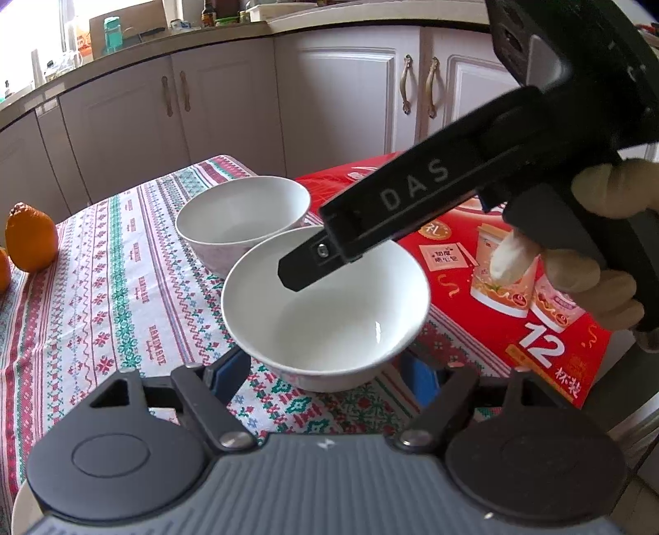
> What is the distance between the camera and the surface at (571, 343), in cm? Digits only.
20.1
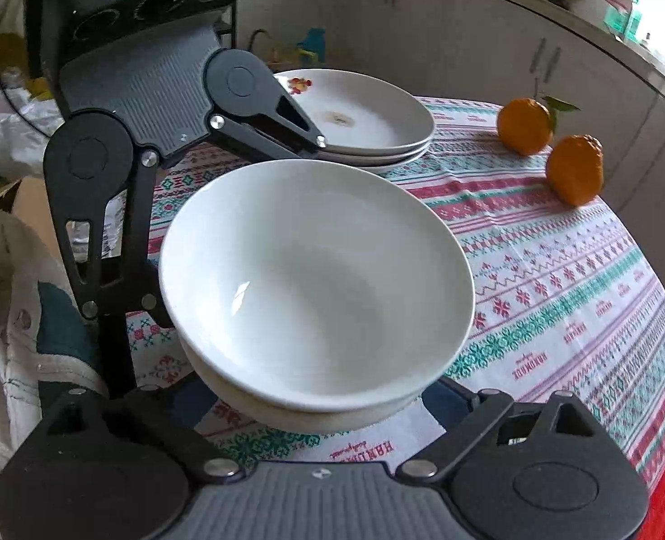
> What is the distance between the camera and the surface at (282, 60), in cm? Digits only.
121.3
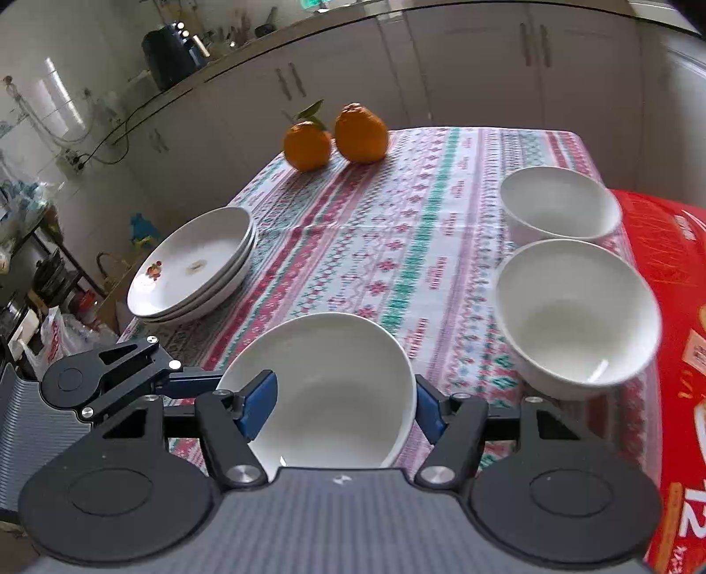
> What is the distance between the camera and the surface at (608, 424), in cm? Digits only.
14.3
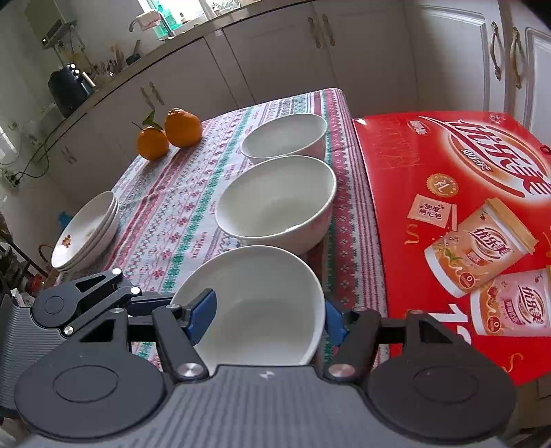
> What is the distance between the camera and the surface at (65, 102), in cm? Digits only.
101.0
